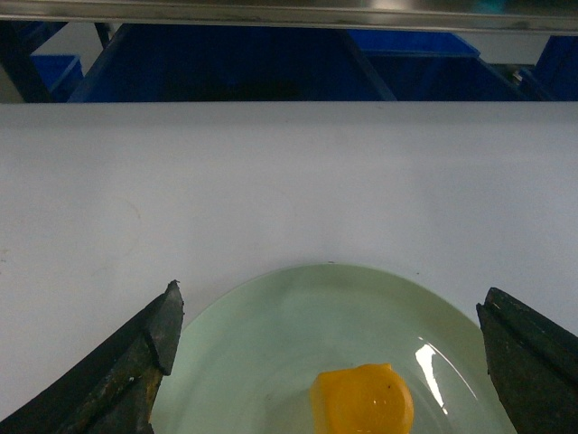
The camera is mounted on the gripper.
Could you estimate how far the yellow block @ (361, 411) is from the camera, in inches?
4.8 inches
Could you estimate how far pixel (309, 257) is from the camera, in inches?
8.6 inches
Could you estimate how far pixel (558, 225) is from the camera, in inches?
10.1 inches
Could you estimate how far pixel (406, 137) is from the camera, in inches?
11.7 inches
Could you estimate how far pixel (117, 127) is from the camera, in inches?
11.0 inches
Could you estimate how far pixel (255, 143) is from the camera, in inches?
11.0 inches
